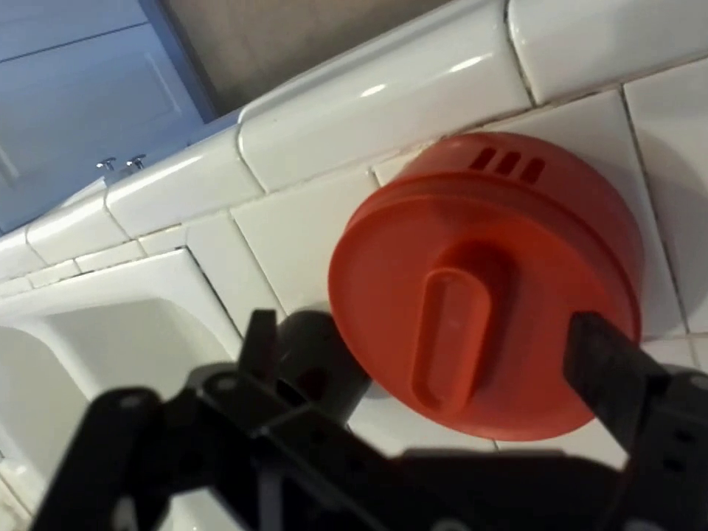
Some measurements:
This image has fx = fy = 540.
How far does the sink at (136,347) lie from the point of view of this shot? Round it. 0.74 meters
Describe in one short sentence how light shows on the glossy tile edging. Bright reflections shine on the glossy white tiles.
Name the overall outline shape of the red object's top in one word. Round
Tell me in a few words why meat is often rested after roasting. To help it keep its juices
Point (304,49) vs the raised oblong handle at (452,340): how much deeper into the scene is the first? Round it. 1.14 meters
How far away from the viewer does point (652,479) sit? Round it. 0.08 meters
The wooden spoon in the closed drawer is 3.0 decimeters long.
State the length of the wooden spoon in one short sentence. The wooden spoon is 3.0 decimeters long.
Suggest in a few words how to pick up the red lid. Grip its raised handle
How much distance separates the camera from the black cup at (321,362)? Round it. 0.32 meters
